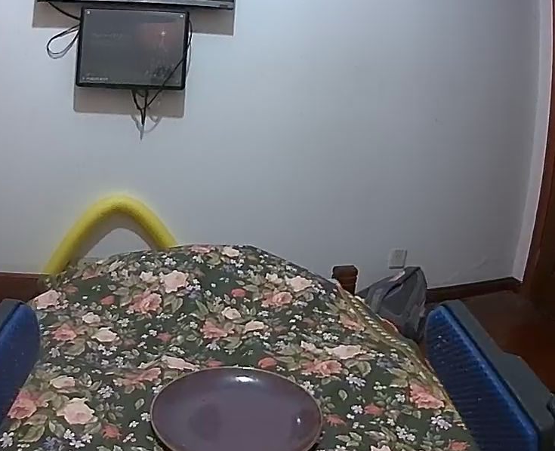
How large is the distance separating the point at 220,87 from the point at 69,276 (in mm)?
1013

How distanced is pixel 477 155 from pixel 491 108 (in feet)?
0.809

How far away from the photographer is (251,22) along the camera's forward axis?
5.405ft

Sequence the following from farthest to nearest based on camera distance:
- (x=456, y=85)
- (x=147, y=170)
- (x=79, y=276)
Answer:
(x=456, y=85), (x=147, y=170), (x=79, y=276)

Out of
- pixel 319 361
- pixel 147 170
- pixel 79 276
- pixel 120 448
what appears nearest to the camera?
pixel 120 448

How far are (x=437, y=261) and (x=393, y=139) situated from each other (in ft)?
2.280

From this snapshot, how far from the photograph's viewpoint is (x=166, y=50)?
1511mm

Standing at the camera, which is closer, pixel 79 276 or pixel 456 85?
pixel 79 276

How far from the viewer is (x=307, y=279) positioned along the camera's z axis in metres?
0.991

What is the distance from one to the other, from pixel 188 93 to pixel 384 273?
1212 millimetres

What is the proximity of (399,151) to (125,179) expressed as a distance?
3.823 feet

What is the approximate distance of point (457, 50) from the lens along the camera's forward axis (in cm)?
195.6

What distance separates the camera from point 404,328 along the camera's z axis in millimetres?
1702

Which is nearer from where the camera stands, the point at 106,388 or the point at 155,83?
the point at 106,388

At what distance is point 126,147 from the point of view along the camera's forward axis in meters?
1.638

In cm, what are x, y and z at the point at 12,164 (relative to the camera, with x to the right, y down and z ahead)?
(-98.2, -21.0, 151.7)

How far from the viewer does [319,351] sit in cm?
71.6

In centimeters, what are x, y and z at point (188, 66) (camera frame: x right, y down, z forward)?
(-32.6, -58.5, 162.4)

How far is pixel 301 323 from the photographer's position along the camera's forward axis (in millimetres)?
802

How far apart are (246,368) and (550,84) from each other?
7.591ft

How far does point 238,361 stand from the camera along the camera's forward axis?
0.672 m

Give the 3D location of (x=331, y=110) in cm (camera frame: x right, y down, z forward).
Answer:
(22.6, -46.4, 184.4)

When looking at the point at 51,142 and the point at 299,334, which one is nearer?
the point at 299,334
